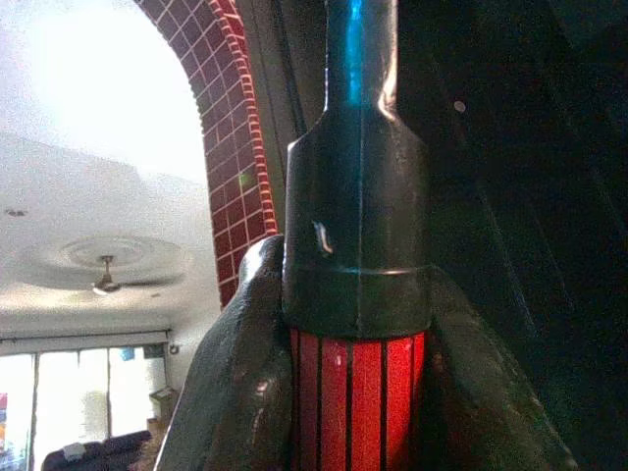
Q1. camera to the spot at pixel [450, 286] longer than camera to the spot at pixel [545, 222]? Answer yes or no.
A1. no

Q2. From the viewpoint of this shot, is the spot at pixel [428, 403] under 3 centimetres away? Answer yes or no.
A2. no

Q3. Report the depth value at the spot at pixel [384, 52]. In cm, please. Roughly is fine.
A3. approximately 6 centimetres

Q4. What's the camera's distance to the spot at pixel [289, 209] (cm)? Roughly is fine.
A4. approximately 6 centimetres

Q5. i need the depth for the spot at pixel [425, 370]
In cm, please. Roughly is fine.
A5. approximately 6 centimetres

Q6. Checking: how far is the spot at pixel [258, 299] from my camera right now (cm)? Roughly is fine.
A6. approximately 7 centimetres

